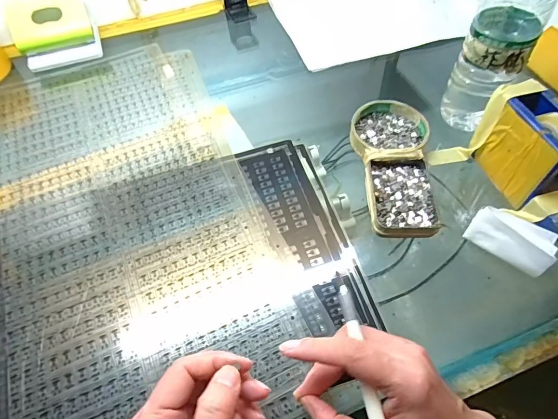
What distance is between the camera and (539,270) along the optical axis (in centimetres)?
31.2

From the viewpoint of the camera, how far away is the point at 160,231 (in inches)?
14.53

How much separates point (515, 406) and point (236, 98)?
1.099 m

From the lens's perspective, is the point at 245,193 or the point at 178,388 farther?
the point at 245,193

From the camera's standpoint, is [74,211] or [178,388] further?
[74,211]

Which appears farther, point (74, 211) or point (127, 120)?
point (127, 120)

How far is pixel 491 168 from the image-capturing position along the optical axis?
0.380 meters

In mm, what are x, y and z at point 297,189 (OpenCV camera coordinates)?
(19, -21, 391)

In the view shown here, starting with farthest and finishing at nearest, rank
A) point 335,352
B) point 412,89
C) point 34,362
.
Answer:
point 412,89 → point 34,362 → point 335,352

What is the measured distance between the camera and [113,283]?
33.9 centimetres

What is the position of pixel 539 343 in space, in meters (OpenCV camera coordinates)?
(0.213, 0.109, 0.301)

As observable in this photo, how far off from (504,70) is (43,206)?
19.07 inches

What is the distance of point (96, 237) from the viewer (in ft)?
1.216

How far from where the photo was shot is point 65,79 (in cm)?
52.2

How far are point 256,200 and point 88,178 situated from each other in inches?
7.39

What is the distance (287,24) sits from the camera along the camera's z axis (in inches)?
23.14

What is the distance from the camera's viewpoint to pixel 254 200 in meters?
0.386

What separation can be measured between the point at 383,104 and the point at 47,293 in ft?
1.298

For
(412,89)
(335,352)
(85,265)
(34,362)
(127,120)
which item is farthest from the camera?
(412,89)

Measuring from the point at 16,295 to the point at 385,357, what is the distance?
31.8cm

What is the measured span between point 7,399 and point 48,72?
0.450 m

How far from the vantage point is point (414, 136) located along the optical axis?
1.386 ft

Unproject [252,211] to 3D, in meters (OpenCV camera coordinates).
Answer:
(-0.026, 0.002, 0.377)
